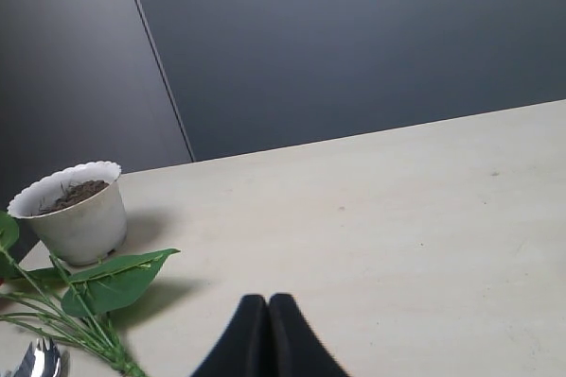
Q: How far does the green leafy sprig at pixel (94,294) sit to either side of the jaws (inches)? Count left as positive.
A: 6.3
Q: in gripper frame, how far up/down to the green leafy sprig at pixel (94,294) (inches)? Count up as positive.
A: -6.5
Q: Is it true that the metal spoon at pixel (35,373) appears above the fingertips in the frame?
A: no
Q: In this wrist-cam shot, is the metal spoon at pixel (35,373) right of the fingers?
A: no
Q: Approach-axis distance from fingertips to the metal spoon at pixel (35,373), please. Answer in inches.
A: 8.9
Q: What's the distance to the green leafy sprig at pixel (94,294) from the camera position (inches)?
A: 17.6
